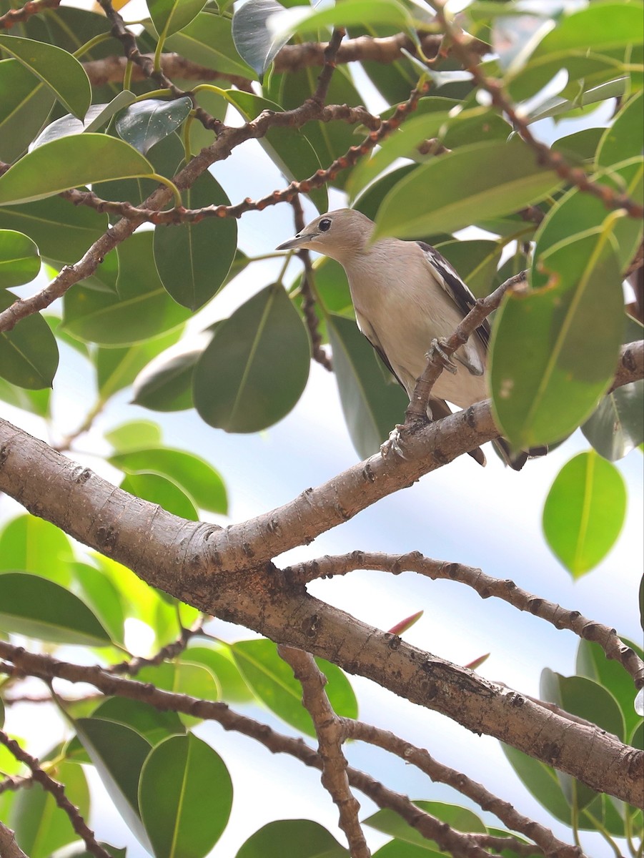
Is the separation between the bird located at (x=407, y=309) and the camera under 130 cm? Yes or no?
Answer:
yes
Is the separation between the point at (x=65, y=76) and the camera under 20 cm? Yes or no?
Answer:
no
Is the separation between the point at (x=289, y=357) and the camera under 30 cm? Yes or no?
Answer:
no
